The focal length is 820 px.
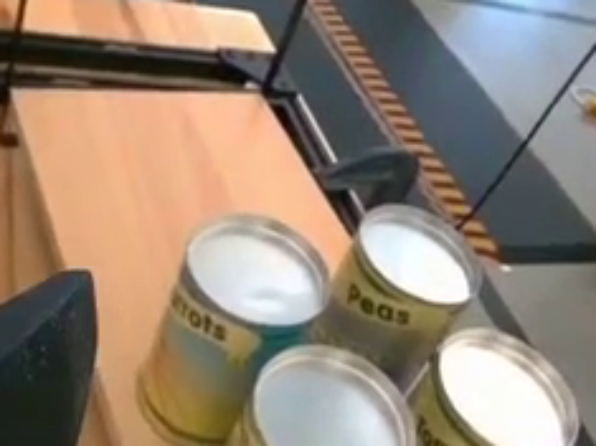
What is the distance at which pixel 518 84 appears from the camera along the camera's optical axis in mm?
2908

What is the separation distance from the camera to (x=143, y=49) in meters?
0.696

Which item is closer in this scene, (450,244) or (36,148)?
(450,244)

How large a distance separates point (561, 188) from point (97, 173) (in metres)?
2.240

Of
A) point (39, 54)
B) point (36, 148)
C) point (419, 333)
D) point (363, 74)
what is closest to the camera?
point (419, 333)

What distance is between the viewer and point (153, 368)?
0.403 metres

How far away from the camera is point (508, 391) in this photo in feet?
1.228

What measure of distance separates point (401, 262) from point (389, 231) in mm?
23

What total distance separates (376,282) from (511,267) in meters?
1.829

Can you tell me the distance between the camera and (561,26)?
3.477 m

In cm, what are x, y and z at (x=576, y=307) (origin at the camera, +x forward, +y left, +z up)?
(212.8, -71.7, -21.5)

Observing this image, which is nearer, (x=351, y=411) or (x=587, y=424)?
(x=351, y=411)

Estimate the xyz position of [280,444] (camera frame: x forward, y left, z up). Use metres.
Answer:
(0.310, 0.006, -0.081)

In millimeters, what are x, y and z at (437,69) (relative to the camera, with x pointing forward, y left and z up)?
(2768, -475, 524)

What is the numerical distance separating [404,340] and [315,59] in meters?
2.186

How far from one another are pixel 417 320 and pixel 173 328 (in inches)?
4.67

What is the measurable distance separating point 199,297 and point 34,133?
239 mm

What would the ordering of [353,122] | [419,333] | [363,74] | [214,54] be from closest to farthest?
[419,333], [214,54], [353,122], [363,74]

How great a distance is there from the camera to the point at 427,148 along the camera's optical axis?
237.7 centimetres

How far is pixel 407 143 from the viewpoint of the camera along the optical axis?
236.0 centimetres

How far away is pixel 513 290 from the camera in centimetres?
208.6

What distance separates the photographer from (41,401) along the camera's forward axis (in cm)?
8.8
